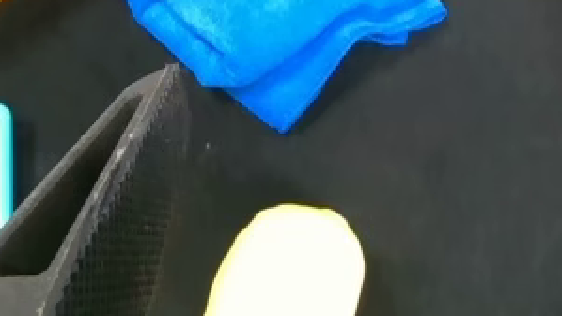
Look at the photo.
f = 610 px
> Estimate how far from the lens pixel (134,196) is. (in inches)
3.8
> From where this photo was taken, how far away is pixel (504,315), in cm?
29.8
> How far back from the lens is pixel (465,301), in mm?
298
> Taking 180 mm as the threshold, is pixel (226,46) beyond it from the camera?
yes
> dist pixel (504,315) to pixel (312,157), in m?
0.124
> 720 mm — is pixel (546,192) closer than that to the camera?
yes
